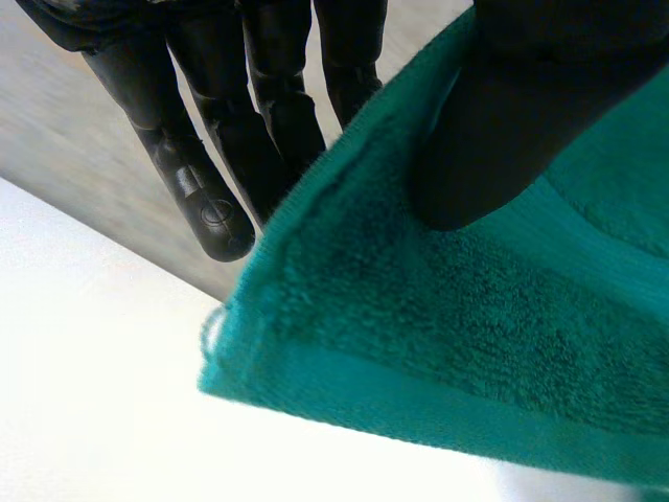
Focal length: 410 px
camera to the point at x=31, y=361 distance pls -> 52.0 cm
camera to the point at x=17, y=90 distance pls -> 60.9 cm
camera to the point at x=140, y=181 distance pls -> 68.5 cm
